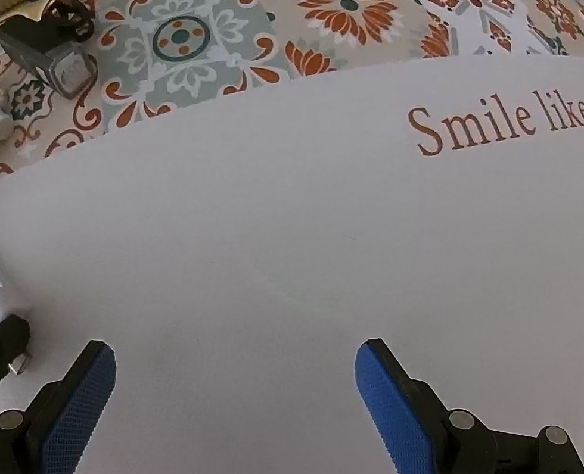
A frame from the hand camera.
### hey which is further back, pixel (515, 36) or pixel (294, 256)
Pixel (515, 36).

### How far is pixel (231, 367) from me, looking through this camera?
135 mm.

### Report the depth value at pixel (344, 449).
131 mm.

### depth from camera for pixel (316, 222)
146 mm.

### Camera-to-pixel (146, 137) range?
149 mm.

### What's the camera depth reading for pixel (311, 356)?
137 mm.

